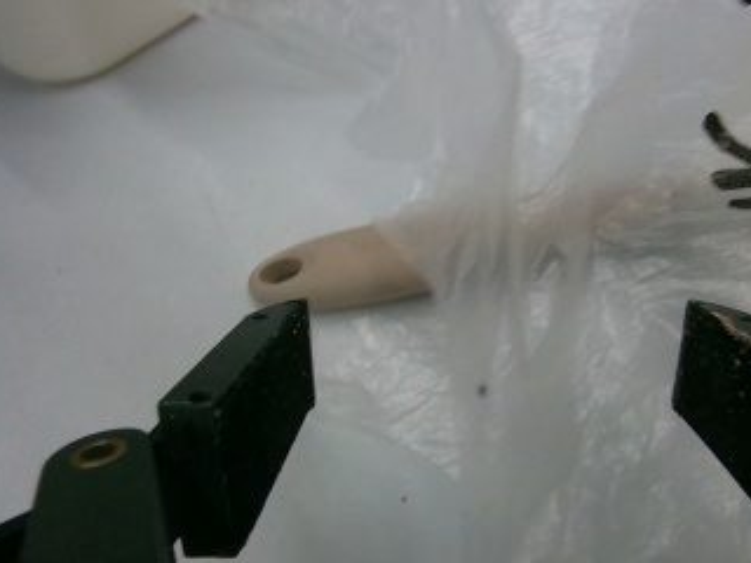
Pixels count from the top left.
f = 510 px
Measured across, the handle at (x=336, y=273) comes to 2.2 centimetres.
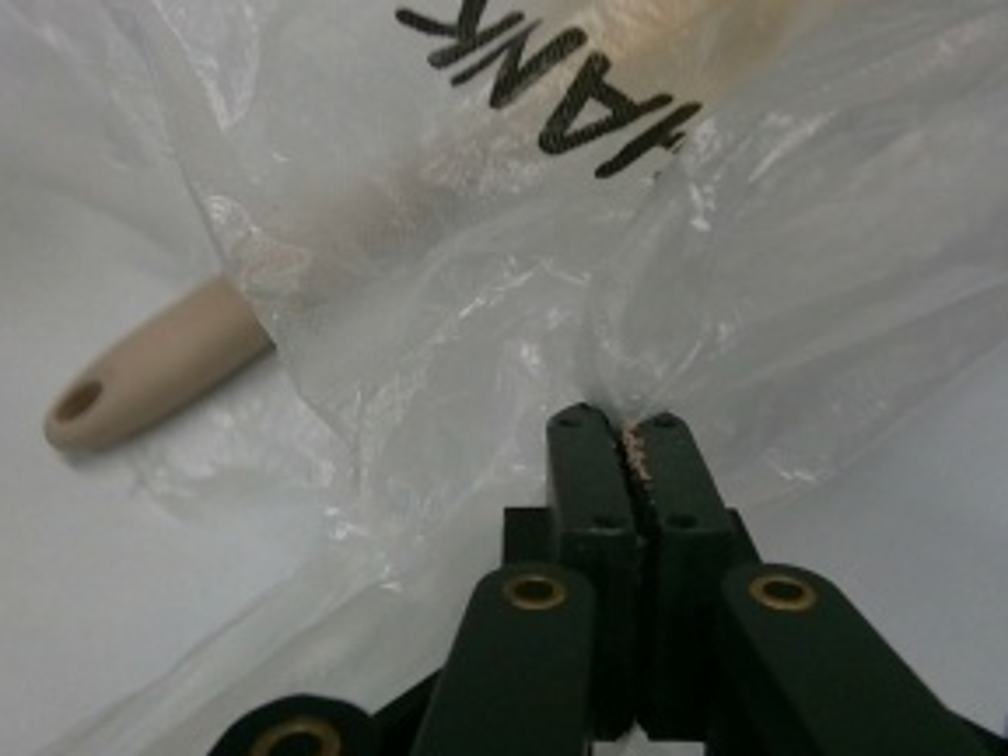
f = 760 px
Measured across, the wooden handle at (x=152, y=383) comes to 2.2 centimetres.
